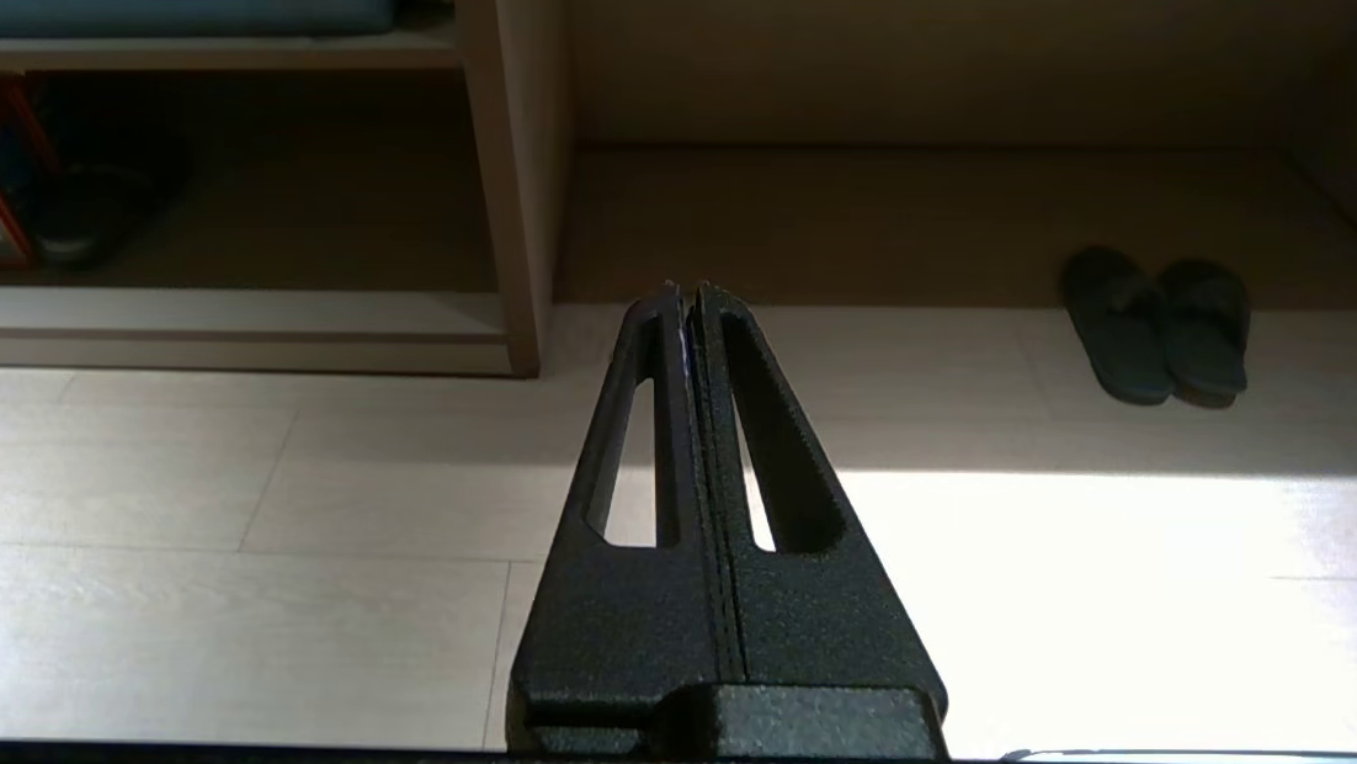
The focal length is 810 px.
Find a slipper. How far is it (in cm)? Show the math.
Position in the image: (1113, 301)
Endpoints: (1083, 344), (1164, 308)
Size in the image = sqrt((1164 - 1083)^2 + (344 - 308)^2) = 89 px
Actual size ≈ 11.8 cm
Distance from the camera = focal length * actual size / size in the image = 810 * 11.8 / 89 = 107.4 cm
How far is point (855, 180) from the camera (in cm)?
126.3
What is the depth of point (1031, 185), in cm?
124.1
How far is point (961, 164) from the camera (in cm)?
128.1
